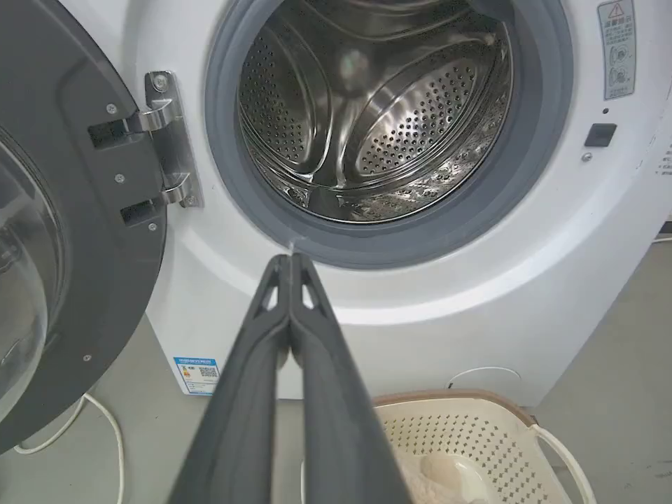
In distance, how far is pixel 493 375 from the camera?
21.27 inches

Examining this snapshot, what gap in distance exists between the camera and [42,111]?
0.22 metres

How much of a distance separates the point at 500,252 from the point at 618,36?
0.744 feet

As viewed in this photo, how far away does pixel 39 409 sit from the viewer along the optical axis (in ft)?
1.02

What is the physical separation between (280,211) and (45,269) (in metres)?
0.24

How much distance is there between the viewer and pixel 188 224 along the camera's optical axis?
0.39m

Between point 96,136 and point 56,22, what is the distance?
82mm

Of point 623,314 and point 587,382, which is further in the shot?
point 623,314

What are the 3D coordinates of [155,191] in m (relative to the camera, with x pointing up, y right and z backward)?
(0.056, -0.170, -0.302)

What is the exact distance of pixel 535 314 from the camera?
0.46 metres

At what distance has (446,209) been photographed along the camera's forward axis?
17.44 inches

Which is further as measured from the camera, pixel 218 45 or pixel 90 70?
pixel 218 45

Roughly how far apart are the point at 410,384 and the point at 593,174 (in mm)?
374

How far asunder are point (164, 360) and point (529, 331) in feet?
2.10

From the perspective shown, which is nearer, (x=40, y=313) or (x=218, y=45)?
(x=40, y=313)

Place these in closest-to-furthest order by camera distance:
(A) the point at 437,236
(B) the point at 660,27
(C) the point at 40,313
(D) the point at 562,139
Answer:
(C) the point at 40,313
(B) the point at 660,27
(D) the point at 562,139
(A) the point at 437,236

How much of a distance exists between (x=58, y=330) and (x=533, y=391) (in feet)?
2.13

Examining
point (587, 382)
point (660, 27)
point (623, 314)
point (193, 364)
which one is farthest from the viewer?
point (623, 314)

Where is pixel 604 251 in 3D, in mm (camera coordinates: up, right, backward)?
(1, 292, -397)

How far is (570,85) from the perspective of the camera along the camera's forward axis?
1.010 feet

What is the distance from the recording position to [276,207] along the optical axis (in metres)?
0.42

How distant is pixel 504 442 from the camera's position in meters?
0.49

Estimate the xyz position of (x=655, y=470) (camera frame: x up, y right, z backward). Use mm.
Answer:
(-338, 494, -554)
